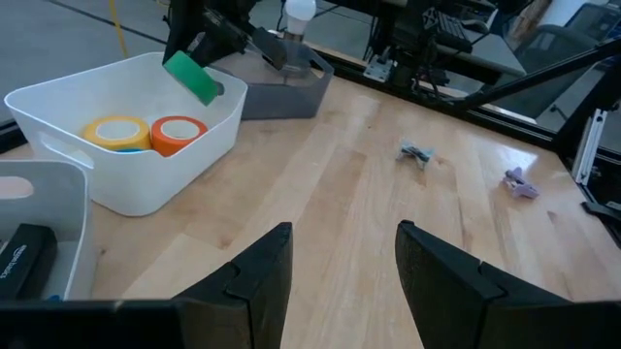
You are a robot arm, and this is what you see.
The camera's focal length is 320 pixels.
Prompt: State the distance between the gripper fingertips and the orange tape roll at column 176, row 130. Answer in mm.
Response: It's 309mm.

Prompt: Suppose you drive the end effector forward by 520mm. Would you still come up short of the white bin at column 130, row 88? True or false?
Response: False

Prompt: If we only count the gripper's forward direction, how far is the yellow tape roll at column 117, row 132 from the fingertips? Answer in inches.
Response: Around 9.1in to go.

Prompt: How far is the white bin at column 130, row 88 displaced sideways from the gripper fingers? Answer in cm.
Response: 23.1cm left.

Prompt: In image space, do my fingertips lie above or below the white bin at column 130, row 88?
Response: In the image, the fingertips are below the white bin at column 130, row 88.

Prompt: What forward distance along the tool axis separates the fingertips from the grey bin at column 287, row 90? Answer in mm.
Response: 377mm ahead.

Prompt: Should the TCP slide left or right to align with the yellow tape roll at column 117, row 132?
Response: My answer: left.

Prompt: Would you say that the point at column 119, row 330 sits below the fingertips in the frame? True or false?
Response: True.

